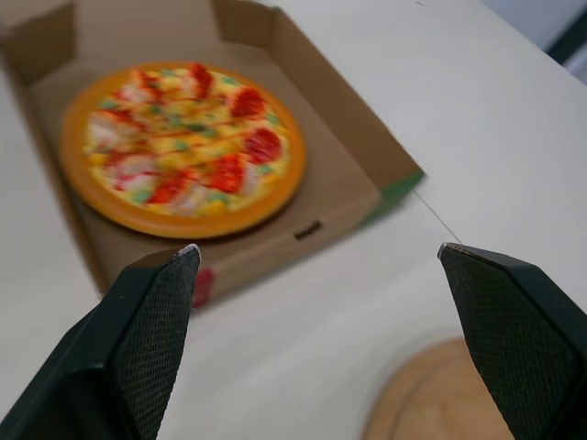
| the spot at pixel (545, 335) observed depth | 6.2 centimeters |
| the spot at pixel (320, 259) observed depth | 24.6 centimeters |
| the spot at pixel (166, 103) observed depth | 26.6 centimeters |
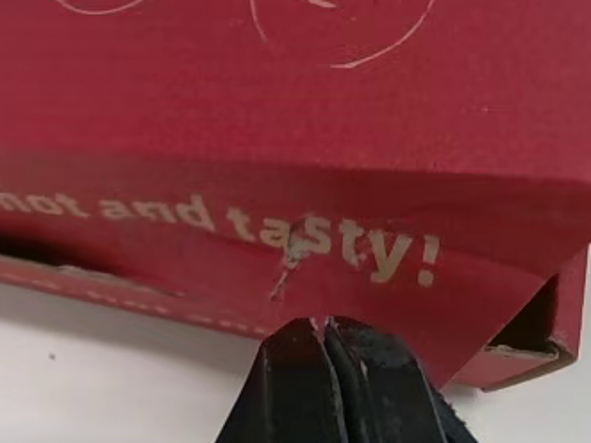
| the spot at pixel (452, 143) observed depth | 8.7 centimeters |
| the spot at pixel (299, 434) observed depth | 6.7 centimeters |
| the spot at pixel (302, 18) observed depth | 10.2 centimeters |
